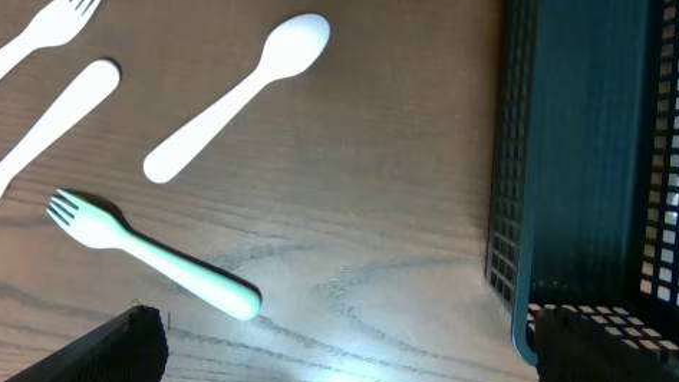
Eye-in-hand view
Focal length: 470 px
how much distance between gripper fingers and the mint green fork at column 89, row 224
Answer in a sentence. The mint green fork lies roughly 10.7 inches from the fingertips.
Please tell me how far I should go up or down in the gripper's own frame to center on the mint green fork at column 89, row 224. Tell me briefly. You'd move 3.9 inches down.
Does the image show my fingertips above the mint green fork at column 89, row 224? No.
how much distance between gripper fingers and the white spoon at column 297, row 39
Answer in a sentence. The white spoon at column 297, row 39 lies roughly 9.8 inches from the fingertips.
